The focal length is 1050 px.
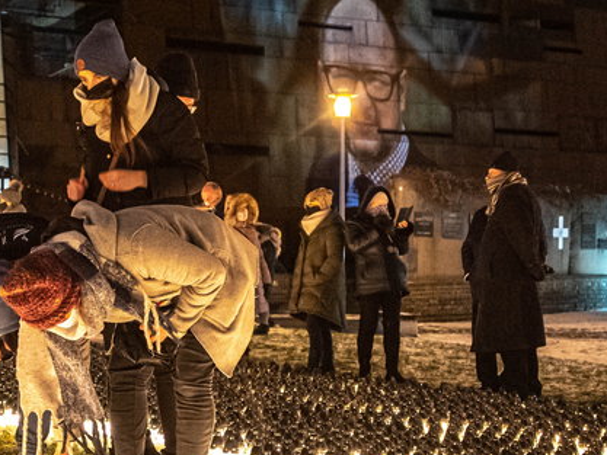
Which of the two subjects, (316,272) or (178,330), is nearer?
(178,330)

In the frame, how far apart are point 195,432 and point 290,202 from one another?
949 inches

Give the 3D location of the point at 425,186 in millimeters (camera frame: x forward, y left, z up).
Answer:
(22487, -2614, 869)

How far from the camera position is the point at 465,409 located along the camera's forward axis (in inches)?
260

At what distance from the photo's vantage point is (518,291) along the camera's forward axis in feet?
23.9

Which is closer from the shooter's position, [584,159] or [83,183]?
[83,183]

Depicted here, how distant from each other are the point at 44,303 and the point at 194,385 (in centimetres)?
115

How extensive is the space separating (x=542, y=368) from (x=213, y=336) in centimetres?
709

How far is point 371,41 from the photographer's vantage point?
30181 mm

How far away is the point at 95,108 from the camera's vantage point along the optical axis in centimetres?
446

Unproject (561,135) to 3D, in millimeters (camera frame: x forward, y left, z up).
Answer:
(32404, -7917, 2814)

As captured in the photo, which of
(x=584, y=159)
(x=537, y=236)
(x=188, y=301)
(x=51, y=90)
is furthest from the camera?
(x=584, y=159)

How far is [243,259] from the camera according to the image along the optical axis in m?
3.86

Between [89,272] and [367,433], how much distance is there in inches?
114

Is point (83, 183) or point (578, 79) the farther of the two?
point (578, 79)

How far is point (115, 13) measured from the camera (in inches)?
1070

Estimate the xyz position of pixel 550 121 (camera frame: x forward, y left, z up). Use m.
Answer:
(32.26, -7.57, 3.25)

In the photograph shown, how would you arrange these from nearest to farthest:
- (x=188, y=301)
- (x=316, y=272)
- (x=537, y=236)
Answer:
(x=188, y=301), (x=537, y=236), (x=316, y=272)

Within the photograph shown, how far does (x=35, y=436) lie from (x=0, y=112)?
24.9m

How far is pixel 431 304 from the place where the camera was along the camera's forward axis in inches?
822

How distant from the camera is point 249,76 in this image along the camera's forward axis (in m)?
28.3

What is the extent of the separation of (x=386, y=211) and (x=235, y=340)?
513 cm

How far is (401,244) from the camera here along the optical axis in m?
9.03
